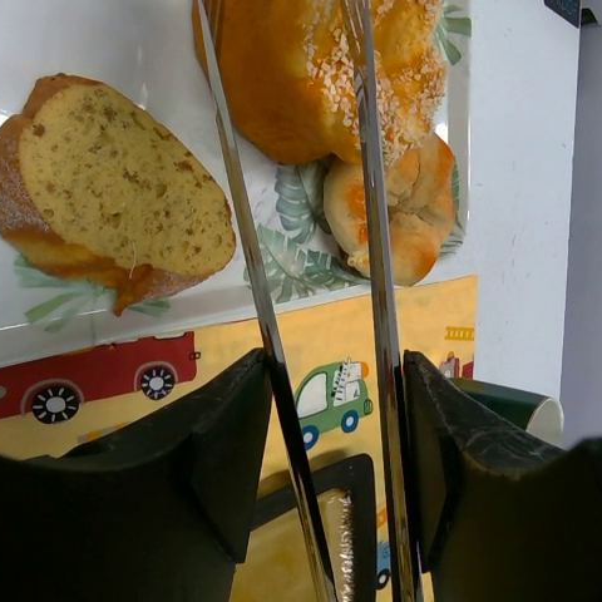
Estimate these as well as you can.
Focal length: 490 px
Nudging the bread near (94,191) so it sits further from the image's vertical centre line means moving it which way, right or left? Left
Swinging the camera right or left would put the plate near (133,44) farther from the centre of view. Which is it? Right
